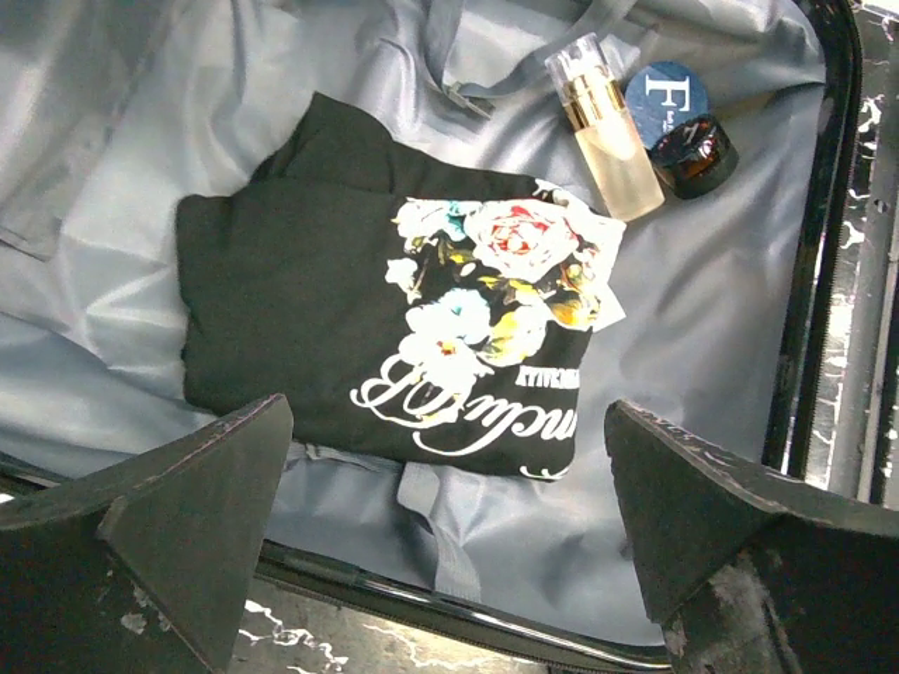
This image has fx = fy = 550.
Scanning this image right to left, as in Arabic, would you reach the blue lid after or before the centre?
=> Before
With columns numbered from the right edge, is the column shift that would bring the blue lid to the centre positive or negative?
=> Positive
